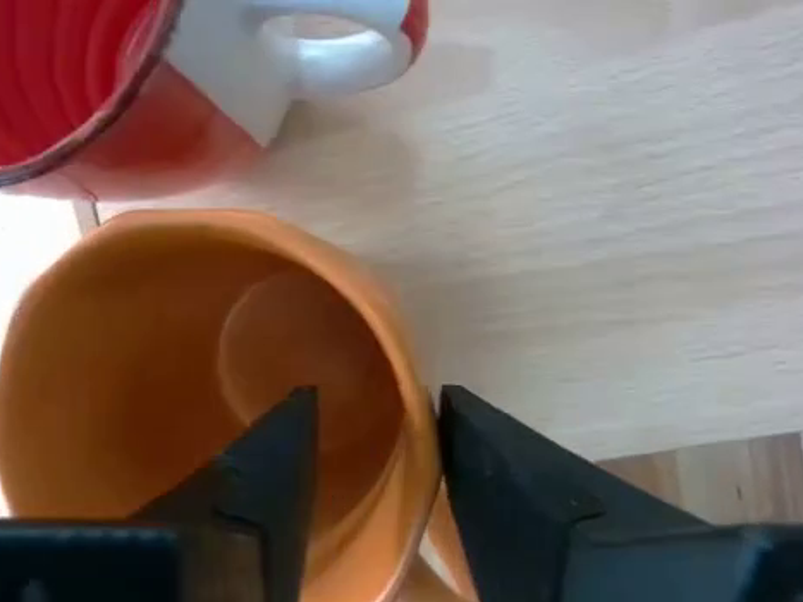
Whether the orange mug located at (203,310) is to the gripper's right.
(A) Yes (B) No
B
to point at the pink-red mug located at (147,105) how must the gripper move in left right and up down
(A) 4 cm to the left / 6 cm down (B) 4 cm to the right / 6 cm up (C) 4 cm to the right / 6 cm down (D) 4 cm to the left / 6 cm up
D
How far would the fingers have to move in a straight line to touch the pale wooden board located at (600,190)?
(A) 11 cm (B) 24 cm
A
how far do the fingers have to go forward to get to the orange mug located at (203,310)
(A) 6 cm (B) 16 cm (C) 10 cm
A
